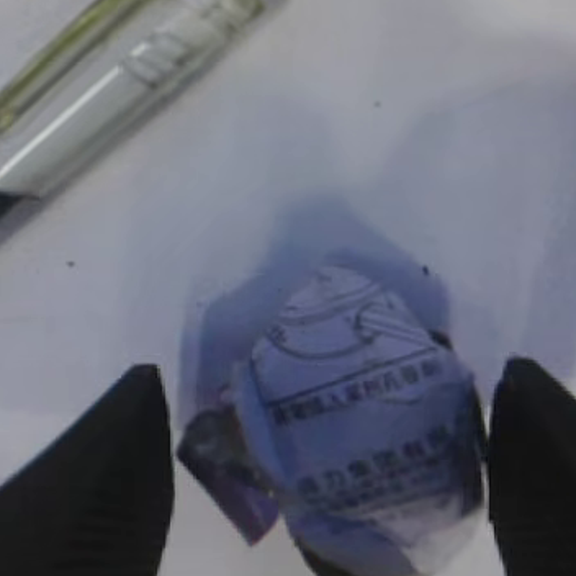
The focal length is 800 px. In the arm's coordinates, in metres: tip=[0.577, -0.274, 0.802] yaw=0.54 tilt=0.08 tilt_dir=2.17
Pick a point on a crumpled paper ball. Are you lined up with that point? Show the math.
Crumpled paper ball: pixel (357, 450)
Going straight down, the gripper lands at: (326, 384)
Gap right in the picture ≈ 0.004 m
Gap up in the picture ≈ -0.003 m
Picture right, in the arm's axes = (cos(yaw), sin(yaw)) = (cos(0.54), sin(0.54)) = (0.858, 0.514)
Picture up, in the arm's axes = (-sin(yaw), cos(yaw)) = (-0.514, 0.858)
Move = gap right × picture right + gap up × picture up = 0.004 × (0.858, 0.514) + (-0.003) × (-0.514, 0.858) = (0.005, -0.001) m
Goal = tip + move = (0.577, -0.274) + (0.005, -0.001) = (0.582, -0.275) m
Distance to move = √(0.005² + (-0.001)²) = 0.005 m
Lined up (within 0.02 m)? 0.005 < 0.02, so yes
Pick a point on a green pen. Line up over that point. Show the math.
Green pen: pixel (54, 141)
Going straight down, the gripper lands at: (326, 384)
Gap right in the picture ≈ -0.038 m
Gap up in the picture ≈ 0.037 m
Picture right, in the arm's axes = (cos(yaw), sin(yaw)) = (cos(0.54), sin(0.54)) = (0.858, 0.514)
Picture up, in the arm's axes = (-sin(yaw), cos(yaw)) = (-0.514, 0.858)
Move = gap right × picture right + gap up × picture up = -0.038 × (0.858, 0.514) + 0.037 × (-0.514, 0.858) = (-0.052, 0.012) m
Goal = tip + move = (0.577, -0.274) + (-0.052, 0.012) = (0.525, -0.262) m
Distance to move = √((-0.052)² + 0.012²) = 0.053 m
Already lined up (within 0.02 m)? 0.053 ≥ 0.02, so no
